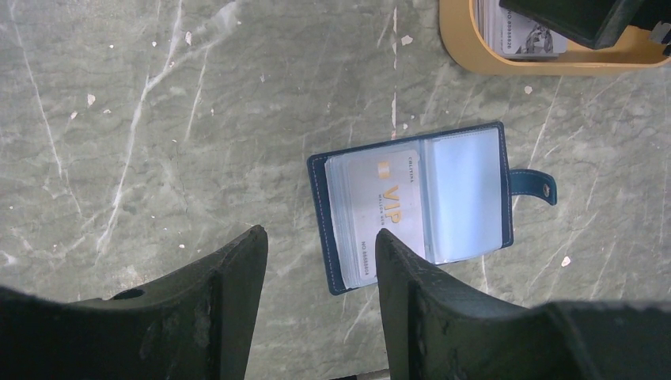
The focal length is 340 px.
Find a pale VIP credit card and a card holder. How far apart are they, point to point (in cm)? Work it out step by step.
Pale VIP credit card: at (385, 190), depth ≈ 23.8 cm
Card holder: at (471, 186), depth ≈ 25.5 cm
Offset across the image ≈ 6.7 cm
Depth offset = 25.5 − 23.8 = 1.7 cm
Total distance = √(offset across the image² + depth offset²) = √(6.7² + 1.7²) = 6.9 cm
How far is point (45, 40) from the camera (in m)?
0.189
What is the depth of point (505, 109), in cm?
27.0
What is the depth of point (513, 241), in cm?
29.1
